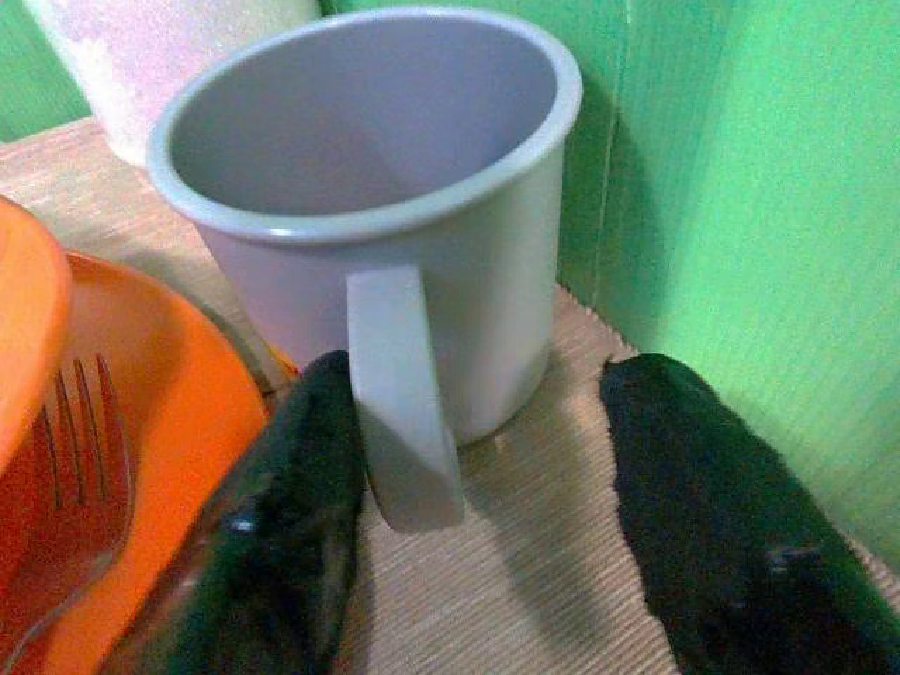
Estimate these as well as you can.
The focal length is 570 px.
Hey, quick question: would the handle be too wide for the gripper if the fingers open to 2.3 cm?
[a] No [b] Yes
[a] No
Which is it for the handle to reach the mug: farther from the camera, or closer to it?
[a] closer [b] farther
[b] farther
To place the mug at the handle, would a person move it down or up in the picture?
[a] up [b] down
[b] down
